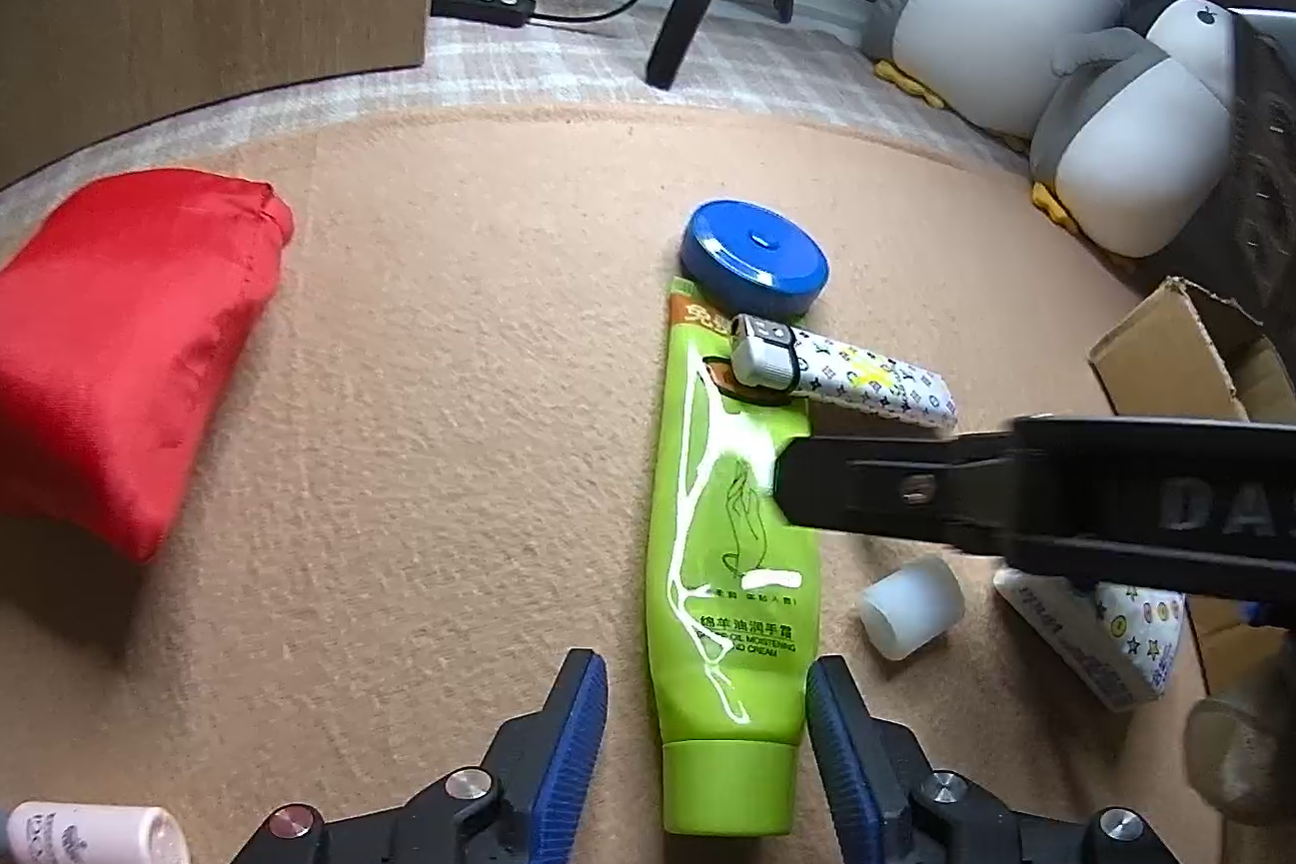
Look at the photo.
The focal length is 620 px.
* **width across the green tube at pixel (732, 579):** 4.1 cm
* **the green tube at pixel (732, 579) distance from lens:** 13.7 cm
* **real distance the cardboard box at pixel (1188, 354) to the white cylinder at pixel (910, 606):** 18.9 cm
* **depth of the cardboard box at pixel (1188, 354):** 20.2 cm
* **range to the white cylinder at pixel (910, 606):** 15.4 cm
